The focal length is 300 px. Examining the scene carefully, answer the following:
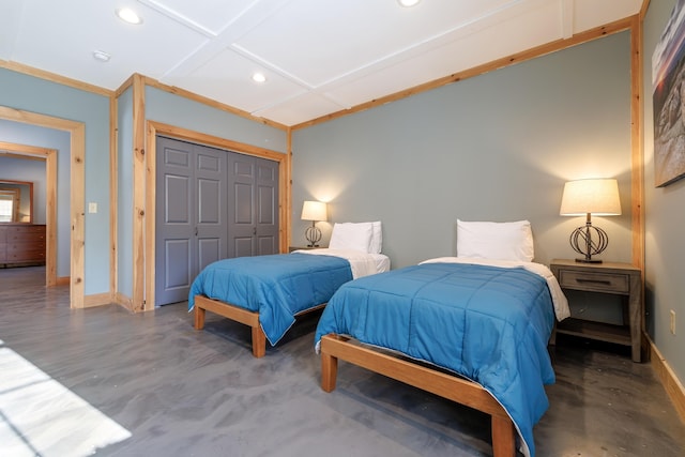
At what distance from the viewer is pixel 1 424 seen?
1.43m

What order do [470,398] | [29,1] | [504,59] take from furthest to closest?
1. [504,59]
2. [29,1]
3. [470,398]

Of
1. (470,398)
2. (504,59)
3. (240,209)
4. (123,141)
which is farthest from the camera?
(240,209)

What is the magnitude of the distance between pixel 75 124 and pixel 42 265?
18.6 ft

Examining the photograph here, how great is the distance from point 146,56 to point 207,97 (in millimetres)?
963

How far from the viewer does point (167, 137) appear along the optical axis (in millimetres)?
3596

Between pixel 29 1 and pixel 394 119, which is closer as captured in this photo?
pixel 29 1

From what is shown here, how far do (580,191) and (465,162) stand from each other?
1.13 meters

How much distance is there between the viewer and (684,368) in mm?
1538

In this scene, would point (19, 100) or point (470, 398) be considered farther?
point (19, 100)

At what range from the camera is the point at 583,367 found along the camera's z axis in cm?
204

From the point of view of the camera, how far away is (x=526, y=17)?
7.88ft

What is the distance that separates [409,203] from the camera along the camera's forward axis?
364 cm

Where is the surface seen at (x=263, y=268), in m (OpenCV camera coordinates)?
(-0.66, 0.33, 2.51)

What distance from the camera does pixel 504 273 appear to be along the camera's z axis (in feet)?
6.72

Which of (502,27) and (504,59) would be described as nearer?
(502,27)

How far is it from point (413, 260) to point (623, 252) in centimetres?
186

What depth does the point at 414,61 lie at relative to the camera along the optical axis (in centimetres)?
304

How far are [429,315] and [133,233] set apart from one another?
337 centimetres

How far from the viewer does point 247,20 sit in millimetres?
2416

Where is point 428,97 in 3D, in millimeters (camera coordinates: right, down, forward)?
(1006, -1525, 3498)

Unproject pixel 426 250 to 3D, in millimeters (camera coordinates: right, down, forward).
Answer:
(981, 263, 3498)

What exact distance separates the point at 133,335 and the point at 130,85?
8.95ft
